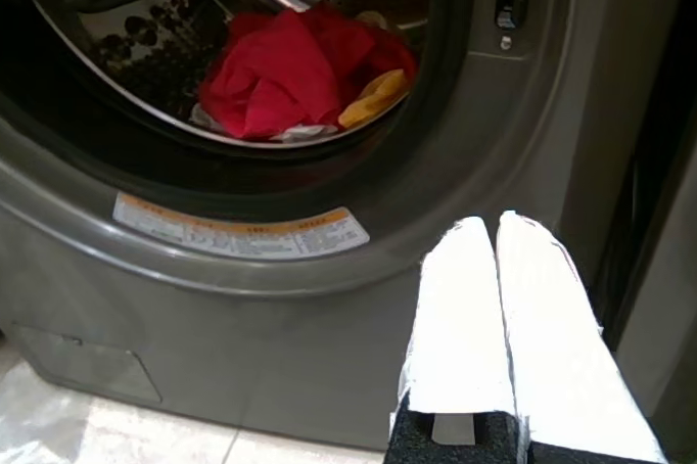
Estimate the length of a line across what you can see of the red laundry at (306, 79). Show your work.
True size ~ 10.1 cm
Opposite edges: (297, 12), (312, 124)
Size in pixels = sqrt((312 - 297)**2 + (124 - 12)**2) = 113 px
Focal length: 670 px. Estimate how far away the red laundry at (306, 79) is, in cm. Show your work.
Depth = focal length * true size / size in pixels = 670 * 10.1 / 113 = 59.9 cm
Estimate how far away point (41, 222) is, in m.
0.583
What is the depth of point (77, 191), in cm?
58.4
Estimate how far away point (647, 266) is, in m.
0.497
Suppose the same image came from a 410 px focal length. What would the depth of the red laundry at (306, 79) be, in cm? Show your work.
Depth = focal length * true size / size in pixels = 410 * 10.1 / 113 = 36.6 cm
